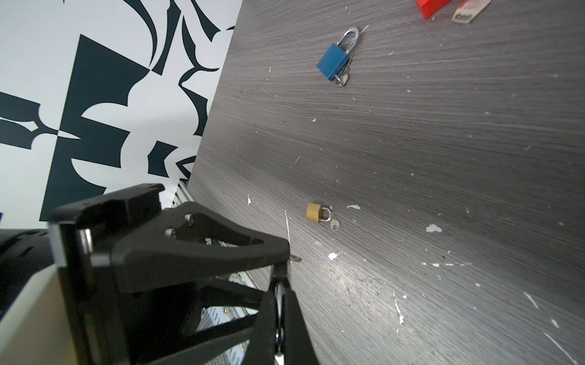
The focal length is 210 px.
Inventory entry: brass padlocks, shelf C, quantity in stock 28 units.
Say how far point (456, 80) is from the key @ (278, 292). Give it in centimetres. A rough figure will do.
23 centimetres
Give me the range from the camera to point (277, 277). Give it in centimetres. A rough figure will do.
10 centimetres
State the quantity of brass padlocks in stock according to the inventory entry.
The inventory entry lists 28 units of brass padlocks in stock.
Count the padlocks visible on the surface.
There are two padlocks.
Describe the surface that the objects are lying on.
They are on a grey, wood-grained surface with scuffs and pale chips.
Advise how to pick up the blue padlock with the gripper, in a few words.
Grip the body's sides gently.
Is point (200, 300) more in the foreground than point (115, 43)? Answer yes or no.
yes
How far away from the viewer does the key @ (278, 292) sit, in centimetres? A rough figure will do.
9 centimetres
